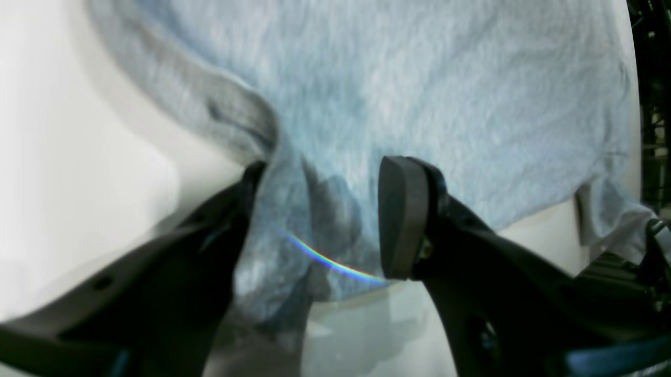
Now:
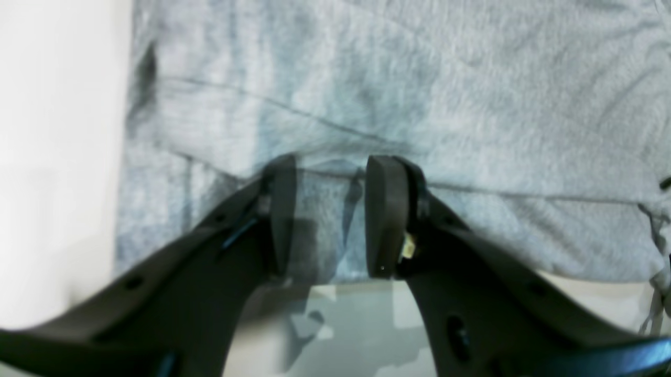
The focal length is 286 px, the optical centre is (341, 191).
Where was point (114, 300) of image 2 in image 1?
on the gripper
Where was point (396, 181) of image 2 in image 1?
moved
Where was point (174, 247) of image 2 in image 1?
on the gripper
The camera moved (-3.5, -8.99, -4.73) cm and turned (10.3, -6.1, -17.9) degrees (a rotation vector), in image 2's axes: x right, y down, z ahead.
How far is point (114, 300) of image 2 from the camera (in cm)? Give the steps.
In image 1: it moves with the camera, so can't triangulate
Depth by eye ~ 5.4 cm
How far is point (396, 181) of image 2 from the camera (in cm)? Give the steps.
In image 1: it moved, so can't triangulate
Depth by eye ~ 8.9 cm
